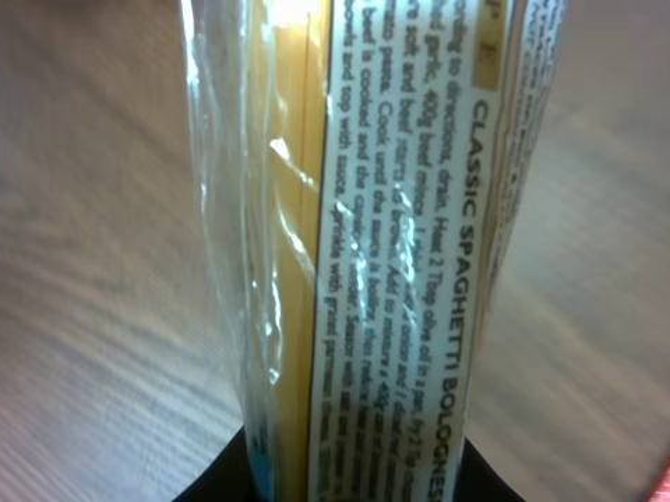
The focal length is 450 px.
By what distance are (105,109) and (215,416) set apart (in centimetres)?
21.4

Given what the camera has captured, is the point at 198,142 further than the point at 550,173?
Yes

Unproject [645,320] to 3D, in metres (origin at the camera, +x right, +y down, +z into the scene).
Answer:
(0.184, 0.041, 0.257)

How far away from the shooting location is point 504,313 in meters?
0.269

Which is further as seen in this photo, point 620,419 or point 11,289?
point 11,289

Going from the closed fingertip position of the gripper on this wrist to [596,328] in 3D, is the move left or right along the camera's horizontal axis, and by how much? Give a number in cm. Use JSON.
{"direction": "right", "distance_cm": 15.2}

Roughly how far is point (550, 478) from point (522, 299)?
0.110m

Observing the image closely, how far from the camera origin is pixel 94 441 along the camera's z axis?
306 mm

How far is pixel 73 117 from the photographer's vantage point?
0.309 metres

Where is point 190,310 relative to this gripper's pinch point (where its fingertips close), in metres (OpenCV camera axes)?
(-0.097, 0.004, 0.202)

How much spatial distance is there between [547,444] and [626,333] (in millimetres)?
81

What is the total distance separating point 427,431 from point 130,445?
0.300 meters

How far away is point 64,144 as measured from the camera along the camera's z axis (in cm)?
31.0

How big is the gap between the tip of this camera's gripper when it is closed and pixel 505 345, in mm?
201

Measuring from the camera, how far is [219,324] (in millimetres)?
294

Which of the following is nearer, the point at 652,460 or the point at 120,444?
the point at 652,460

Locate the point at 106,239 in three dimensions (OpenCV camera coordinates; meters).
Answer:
(-0.151, -0.008, 0.305)

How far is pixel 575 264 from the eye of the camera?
0.863ft

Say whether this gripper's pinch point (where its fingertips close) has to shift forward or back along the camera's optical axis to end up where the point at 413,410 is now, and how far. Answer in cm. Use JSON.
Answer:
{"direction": "back", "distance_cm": 3.3}

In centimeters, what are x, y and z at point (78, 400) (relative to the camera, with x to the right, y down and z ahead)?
(-17.0, 10.0, 30.8)

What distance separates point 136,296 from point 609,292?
0.972 feet

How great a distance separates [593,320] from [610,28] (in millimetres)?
175

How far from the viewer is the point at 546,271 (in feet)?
0.870

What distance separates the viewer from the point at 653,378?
257 millimetres

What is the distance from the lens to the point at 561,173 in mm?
264
